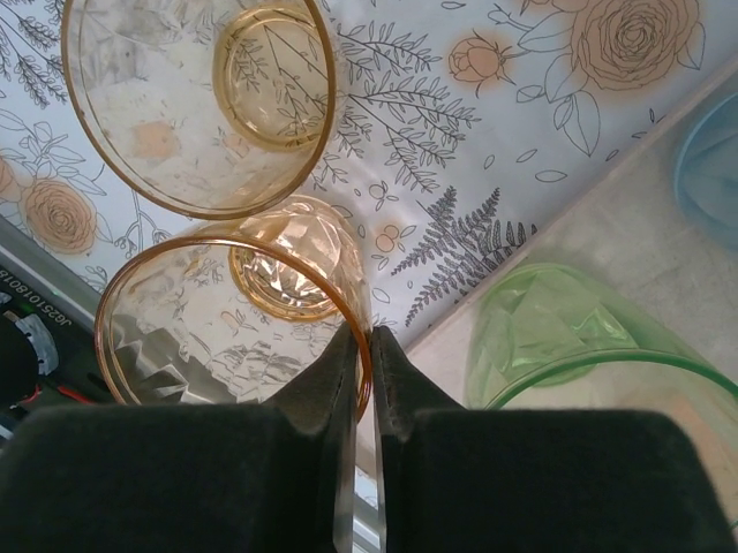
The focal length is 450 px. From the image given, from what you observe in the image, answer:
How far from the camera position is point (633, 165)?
17.9cm

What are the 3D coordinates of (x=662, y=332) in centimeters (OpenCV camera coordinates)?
(12.5, 2.5, 19.3)

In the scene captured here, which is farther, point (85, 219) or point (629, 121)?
point (85, 219)

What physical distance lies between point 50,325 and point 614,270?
0.286m

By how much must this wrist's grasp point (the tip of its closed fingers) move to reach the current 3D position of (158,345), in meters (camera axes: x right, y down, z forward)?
(-0.073, 0.005, 0.008)

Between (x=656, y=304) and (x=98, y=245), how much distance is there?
0.887 feet

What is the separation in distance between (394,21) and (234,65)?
0.067m

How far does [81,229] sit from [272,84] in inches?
4.97

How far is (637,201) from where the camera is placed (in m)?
0.185

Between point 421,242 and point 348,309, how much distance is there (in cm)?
8.7

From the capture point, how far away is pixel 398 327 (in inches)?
8.91

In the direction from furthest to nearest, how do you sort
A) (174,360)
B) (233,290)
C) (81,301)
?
(81,301)
(233,290)
(174,360)

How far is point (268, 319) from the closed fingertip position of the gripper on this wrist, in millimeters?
94

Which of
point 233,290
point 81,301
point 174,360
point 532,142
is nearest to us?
point 174,360

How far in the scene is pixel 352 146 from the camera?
19.5 cm

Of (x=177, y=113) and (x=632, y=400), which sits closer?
(x=177, y=113)

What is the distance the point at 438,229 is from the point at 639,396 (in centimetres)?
13.1

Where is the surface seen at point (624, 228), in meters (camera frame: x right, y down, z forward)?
(0.107, -0.019, 0.191)

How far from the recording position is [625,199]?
0.185 meters

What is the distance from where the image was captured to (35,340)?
0.777ft

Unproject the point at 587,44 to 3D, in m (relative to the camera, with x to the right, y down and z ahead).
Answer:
(0.081, -0.087, 0.169)

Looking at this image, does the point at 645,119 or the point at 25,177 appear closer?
the point at 645,119

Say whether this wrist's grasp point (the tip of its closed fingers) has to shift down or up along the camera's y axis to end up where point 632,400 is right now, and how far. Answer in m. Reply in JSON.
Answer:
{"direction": "down", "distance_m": 0.043}

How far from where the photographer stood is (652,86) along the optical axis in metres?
0.172

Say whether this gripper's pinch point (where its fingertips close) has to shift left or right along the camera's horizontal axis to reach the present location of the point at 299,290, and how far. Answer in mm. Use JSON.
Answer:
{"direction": "left", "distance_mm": 32}

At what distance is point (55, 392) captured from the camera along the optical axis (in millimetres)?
253

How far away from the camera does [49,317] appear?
0.244m
